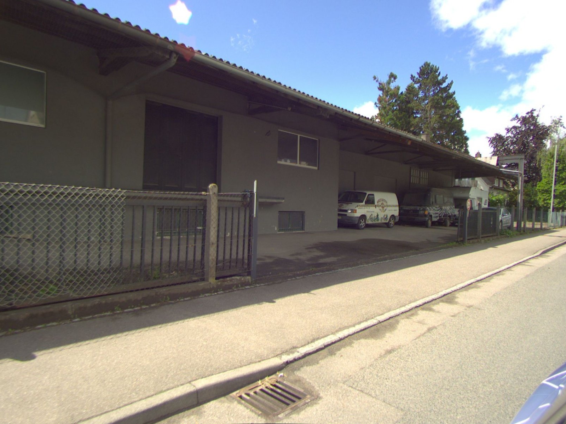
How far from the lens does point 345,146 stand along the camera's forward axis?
19.2m

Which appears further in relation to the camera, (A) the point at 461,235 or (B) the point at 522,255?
(A) the point at 461,235

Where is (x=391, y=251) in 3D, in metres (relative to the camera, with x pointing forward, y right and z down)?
(10.99, 3.36, 1.16)

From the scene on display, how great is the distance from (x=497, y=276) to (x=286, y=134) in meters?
8.71

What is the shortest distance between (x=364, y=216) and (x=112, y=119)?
39.2ft

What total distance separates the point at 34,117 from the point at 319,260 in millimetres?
7474

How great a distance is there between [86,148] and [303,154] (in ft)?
27.7

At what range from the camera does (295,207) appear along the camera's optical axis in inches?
565

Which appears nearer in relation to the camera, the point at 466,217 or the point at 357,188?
the point at 466,217

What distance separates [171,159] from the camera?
1065 centimetres

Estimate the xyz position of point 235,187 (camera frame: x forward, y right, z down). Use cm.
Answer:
(1216, -166, -84)

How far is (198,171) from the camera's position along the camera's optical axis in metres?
11.3

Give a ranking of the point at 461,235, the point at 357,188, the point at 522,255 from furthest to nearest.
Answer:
the point at 357,188 > the point at 461,235 > the point at 522,255

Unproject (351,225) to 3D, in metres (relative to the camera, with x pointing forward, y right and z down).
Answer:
(18.65, 3.63, 0.68)

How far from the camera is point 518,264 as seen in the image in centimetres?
1016

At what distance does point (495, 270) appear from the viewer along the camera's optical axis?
8.89m

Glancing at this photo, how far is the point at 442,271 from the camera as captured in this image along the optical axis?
8298 millimetres

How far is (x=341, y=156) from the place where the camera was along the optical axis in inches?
750

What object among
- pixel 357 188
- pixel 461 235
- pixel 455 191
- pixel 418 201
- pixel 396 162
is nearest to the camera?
pixel 461 235

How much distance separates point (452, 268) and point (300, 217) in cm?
699

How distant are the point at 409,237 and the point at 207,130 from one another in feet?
29.0

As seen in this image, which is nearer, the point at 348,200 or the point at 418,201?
the point at 348,200

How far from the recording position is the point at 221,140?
38.5 feet
